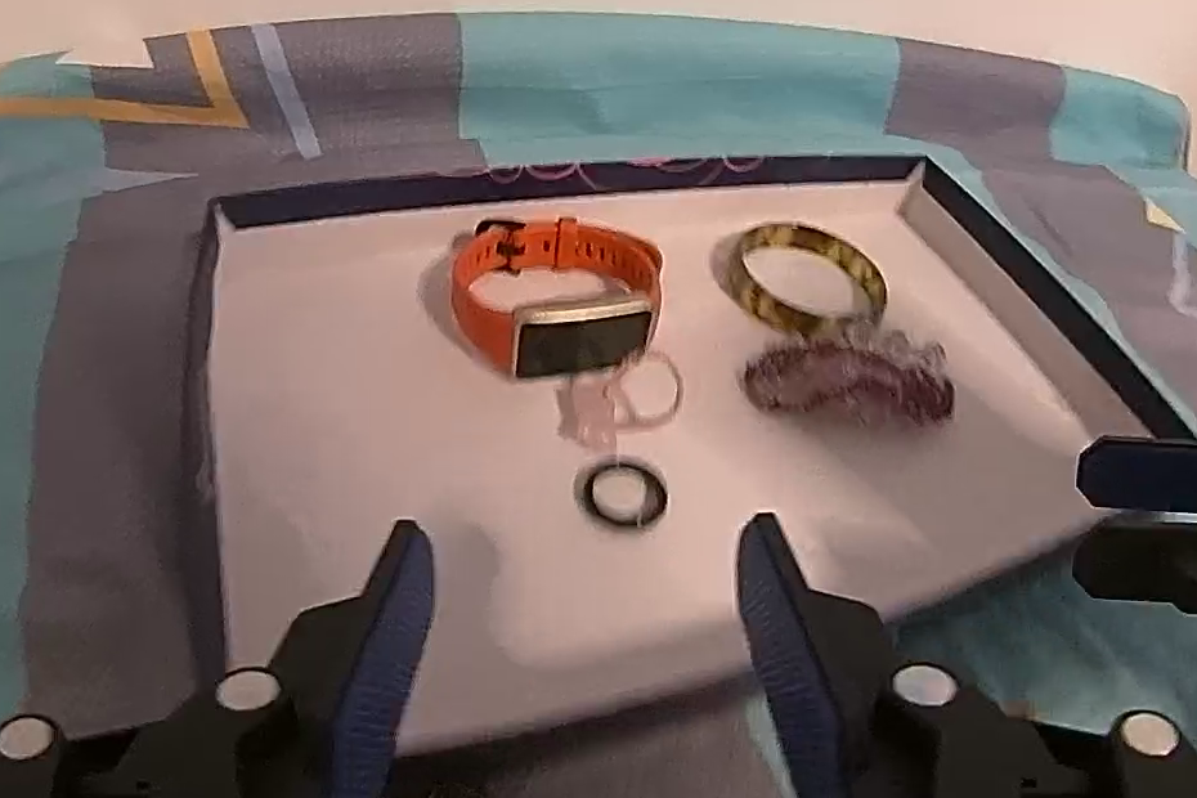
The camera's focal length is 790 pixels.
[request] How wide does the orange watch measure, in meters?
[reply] approximately 0.061 m
